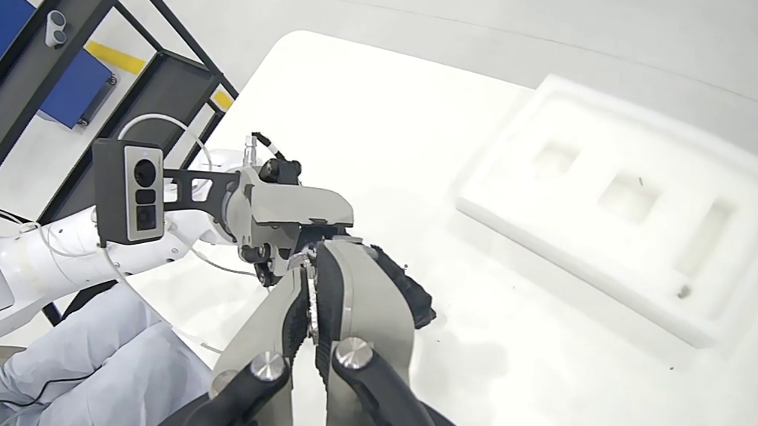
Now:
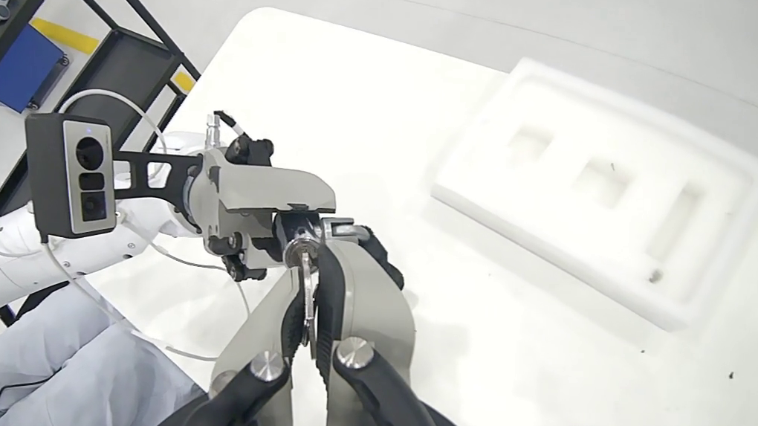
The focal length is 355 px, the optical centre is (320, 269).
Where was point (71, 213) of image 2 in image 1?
[128, 224]
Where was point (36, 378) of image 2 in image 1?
[79, 374]
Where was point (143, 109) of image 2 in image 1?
[186, 125]
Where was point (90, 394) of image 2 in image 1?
[127, 391]
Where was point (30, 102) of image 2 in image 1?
[81, 118]
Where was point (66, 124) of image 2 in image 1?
[127, 149]
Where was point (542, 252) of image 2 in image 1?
[568, 265]
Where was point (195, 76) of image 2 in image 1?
[233, 95]
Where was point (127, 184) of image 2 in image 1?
[174, 197]
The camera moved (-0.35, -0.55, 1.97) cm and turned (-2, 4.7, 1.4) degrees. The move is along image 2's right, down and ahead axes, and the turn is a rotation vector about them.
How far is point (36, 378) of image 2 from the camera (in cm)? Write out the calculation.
Match in image 1: (79, 374)
Lens distortion: small
Corrected for the turn = (79, 374) rotated by (2, -4.7, -1.4) degrees = (39, 373)
Parallax in y = 373 - 378 = -5 px, too small to triangulate
Estimated depth: about 69.6 cm
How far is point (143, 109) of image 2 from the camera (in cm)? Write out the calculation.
Match in image 1: (186, 125)
Lens distortion: small
Corrected for the turn = (186, 125) rotated by (2, -4.7, -1.4) degrees = (145, 109)
Parallax in x = 145 - 143 = 2 px, too small to triangulate
Estimated depth: about 102.8 cm
